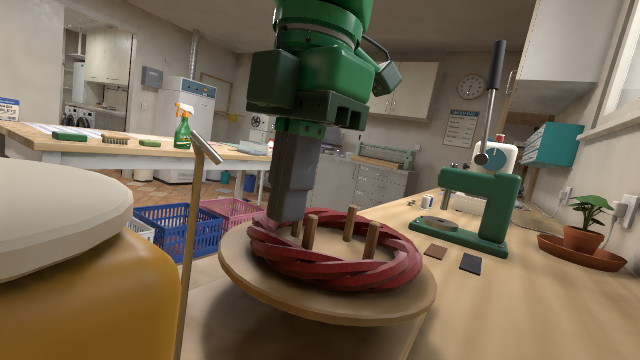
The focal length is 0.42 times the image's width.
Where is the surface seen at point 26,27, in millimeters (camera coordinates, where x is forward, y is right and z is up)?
(2940, -3086, 1603)

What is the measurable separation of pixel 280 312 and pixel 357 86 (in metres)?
0.20

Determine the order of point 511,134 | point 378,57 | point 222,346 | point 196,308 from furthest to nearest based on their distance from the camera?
point 378,57, point 511,134, point 196,308, point 222,346

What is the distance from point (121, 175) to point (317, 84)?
503.8 cm

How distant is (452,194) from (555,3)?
105.3cm

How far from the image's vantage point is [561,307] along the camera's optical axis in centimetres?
39.0

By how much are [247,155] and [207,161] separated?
257 mm

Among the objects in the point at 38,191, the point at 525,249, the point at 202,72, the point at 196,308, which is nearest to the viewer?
the point at 38,191

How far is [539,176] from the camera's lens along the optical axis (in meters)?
2.20

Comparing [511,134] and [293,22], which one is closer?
[293,22]

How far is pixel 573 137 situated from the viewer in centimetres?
135.2

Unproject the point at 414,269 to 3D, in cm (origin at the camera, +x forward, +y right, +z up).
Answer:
(21.6, 7.3, -6.9)

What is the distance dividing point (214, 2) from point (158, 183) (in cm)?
263.2

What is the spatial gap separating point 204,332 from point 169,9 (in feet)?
15.32

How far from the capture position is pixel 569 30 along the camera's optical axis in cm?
134.6

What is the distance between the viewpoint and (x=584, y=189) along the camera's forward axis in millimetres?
1112

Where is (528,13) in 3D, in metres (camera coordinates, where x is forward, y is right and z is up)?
(2.341, 1.746, 1.394)

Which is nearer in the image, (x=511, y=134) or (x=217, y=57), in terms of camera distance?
(x=511, y=134)

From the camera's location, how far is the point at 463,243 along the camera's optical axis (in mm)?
594

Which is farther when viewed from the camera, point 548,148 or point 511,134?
point 511,134

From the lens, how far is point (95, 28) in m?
5.43

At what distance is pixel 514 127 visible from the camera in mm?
3107

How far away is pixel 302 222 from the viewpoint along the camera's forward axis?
288 millimetres
